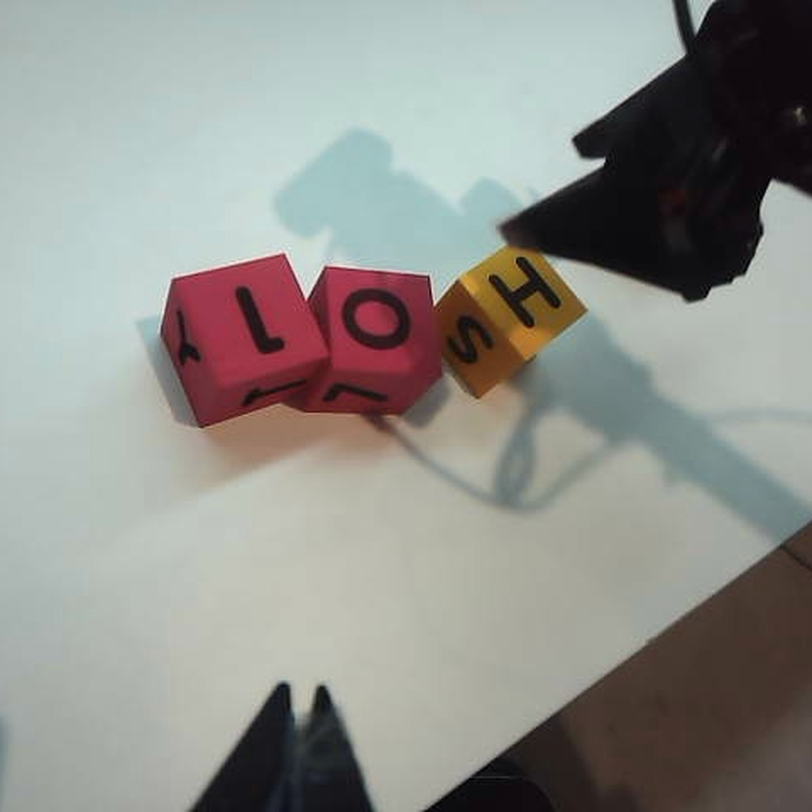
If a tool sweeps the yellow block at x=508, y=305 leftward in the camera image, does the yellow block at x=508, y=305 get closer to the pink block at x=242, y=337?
Yes.
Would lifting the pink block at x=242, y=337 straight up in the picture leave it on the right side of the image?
No.
